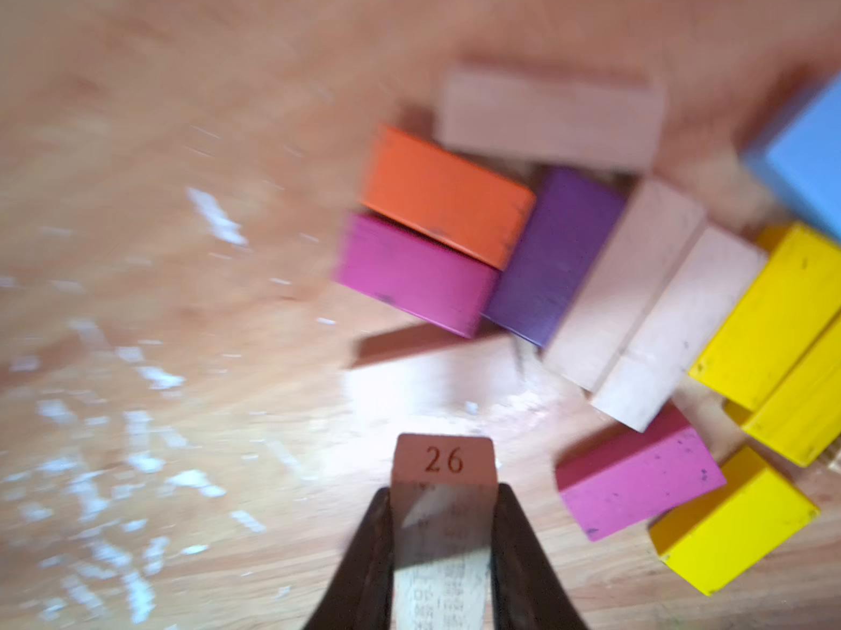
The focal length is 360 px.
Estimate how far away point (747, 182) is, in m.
0.136
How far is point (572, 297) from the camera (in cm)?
14.0
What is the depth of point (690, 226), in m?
0.129
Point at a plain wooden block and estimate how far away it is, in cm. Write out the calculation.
Pixel: (722, 263)
Opposite edges: (650, 310), (705, 346)
Size in the image = sqrt((705 - 650)^2 + (346 - 310)^2) = 66 px
Physical size: about 2.4 cm
Depth = focal length * physical size / size in the image = 360 * 2.4 / 66 = 13.1 cm
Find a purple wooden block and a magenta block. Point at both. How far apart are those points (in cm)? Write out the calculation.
Purple wooden block: pixel (572, 221), depth: about 13.4 cm
Magenta block: pixel (396, 266), depth: about 14.6 cm
Difference in the image plane: about 6.8 cm
Depth difference = 14.6 - 13.4 = 1.2 cm
Distance = sqrt(difference in the image plane^2 + depth difference^2) = sqrt(6.8^2 + 1.2^2) = 6.9 cm
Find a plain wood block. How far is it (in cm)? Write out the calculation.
Pixel: (658, 228)
Opposite edges: (593, 267), (653, 302)
Size in the image = sqrt((653 - 593)^2 + (302 - 267)^2) = 69 px
Physical size: about 2.6 cm
Depth = focal length * physical size / size in the image = 360 * 2.6 / 69 = 13.6 cm
